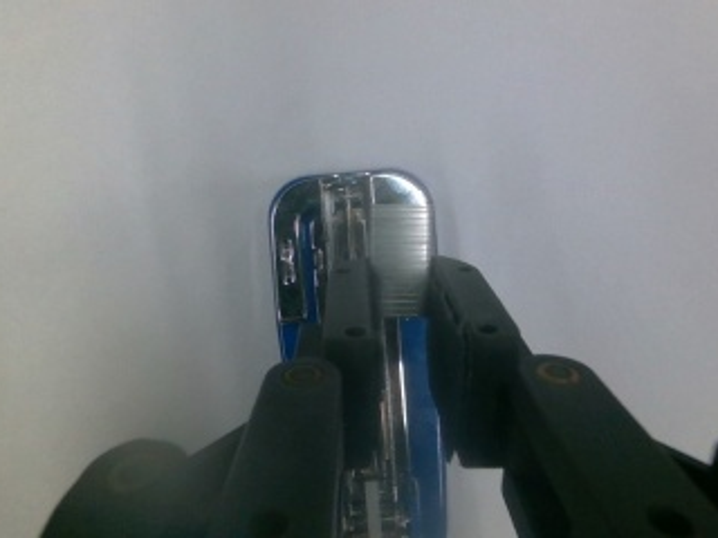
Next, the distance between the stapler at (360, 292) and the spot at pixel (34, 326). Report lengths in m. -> about 0.148 metres
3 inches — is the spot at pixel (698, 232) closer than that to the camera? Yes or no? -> no
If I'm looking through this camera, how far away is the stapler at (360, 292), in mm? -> about 91 millimetres
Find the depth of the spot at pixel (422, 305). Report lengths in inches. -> about 4.0 inches
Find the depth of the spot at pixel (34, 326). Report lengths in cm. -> about 17.6 centimetres
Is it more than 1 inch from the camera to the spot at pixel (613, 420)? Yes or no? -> yes
